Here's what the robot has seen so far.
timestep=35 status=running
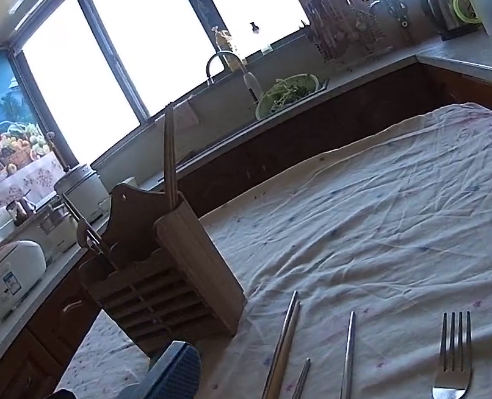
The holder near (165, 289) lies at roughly 37.2 centimetres from the camera.
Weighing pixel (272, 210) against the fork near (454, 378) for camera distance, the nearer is the fork near (454, 378).
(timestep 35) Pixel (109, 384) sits 42.9 centimetres from the camera.
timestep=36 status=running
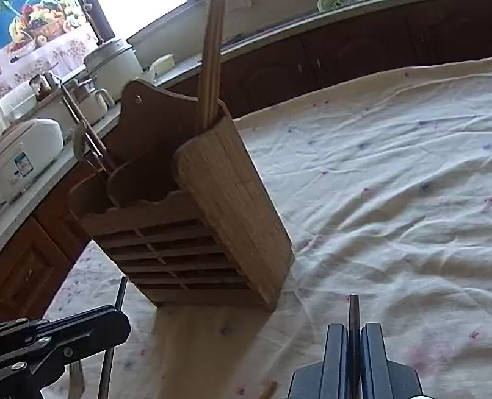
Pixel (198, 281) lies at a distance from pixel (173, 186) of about 7.6 centimetres.
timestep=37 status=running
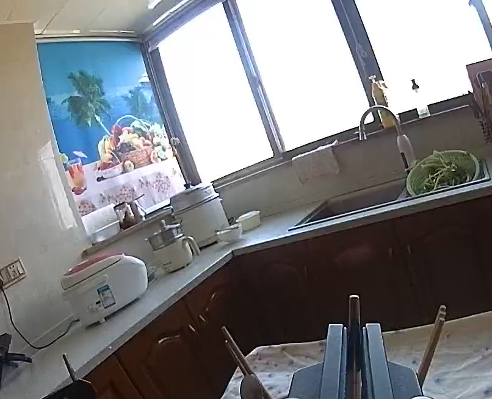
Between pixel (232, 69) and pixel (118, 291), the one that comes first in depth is pixel (118, 291).
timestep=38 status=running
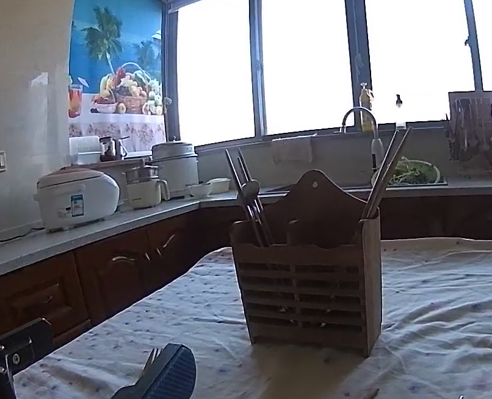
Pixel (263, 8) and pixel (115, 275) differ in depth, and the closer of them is pixel (115, 275).
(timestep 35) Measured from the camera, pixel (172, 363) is 9.9 centimetres away.
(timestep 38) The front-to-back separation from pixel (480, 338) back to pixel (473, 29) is 137.3 centimetres.
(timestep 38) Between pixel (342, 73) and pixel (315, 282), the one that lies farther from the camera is pixel (342, 73).
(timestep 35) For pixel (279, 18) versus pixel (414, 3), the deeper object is pixel (279, 18).
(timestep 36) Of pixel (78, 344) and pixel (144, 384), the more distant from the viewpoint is pixel (144, 384).
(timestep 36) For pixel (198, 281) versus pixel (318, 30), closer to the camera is pixel (198, 281).
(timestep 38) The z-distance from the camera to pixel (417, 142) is 174.5 centimetres.
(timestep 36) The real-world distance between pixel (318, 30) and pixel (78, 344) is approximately 121.1 centimetres.
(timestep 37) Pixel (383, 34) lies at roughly 174.9 centimetres from the camera.
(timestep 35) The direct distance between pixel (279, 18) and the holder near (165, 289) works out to 186.6 centimetres.
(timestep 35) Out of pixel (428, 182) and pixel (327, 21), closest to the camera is pixel (428, 182).
